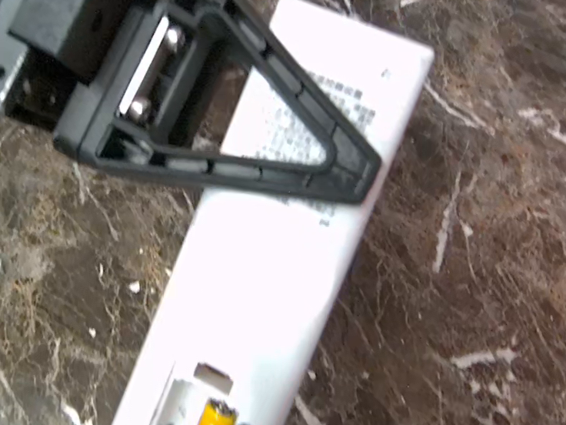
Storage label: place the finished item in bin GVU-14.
Which of these two is further from the camera: the white remote control near (268, 257), the surface at (93, 162)?
Answer: white remote control near (268, 257)
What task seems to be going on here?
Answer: A gripper seems to be working on a battery compartment, perhaps to put in or take out a battery.
Checking: how far is the white remote control near (268, 257) from the surface at (254, 61), in centimetres? Roughly is fine.
Answer: 5
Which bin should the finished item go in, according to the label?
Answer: The finished item should go in bin GVU-14.
The surface at (254, 61) or the surface at (84, 287), which one's closer?
Answer: surface at (254, 61)
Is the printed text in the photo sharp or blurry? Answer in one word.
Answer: Blurry
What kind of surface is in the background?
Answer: It is a brown, marble-patterned surface with pale veins.
If I'm looking through this camera, how far away is the surface at (129, 115), in centimetres? Roughly is fine.
Answer: 14
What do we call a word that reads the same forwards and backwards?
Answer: It is called a palindrome.
